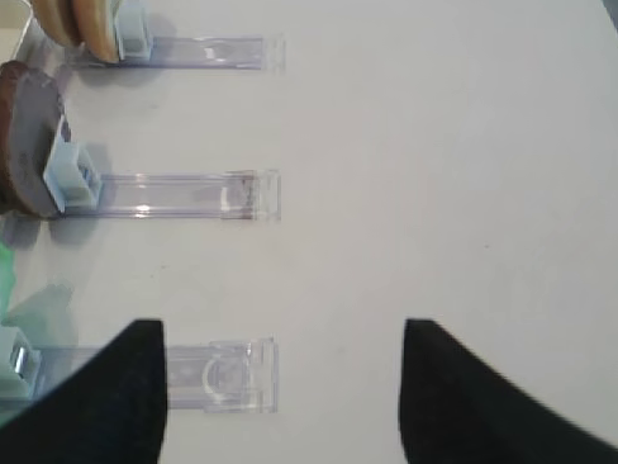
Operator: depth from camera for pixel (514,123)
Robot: about 456 millimeters
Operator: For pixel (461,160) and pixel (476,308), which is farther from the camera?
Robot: pixel (461,160)
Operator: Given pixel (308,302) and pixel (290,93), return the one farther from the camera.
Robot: pixel (290,93)
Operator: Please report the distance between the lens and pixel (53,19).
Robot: about 419 millimeters
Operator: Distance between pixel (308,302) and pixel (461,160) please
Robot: about 157 millimeters
